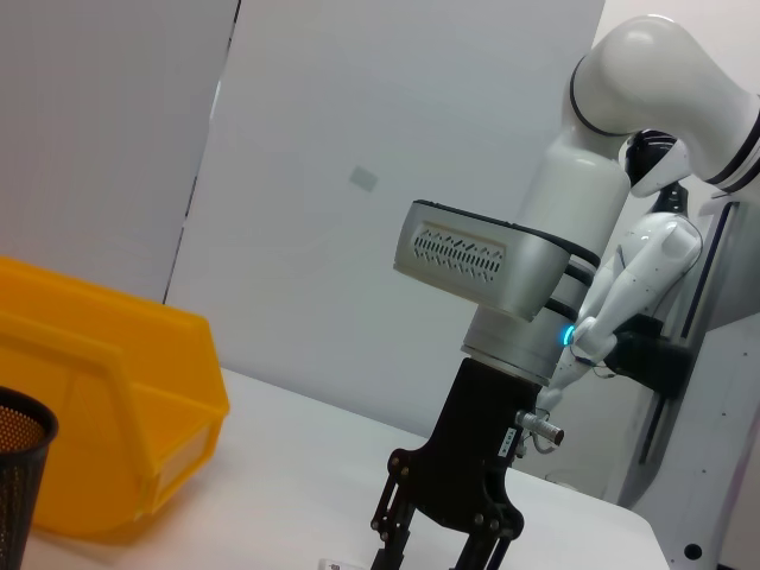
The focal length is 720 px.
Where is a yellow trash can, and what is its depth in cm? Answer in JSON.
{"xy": [132, 393], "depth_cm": 41.3}
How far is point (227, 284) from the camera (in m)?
0.871
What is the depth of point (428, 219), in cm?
45.4
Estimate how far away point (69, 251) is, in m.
0.881
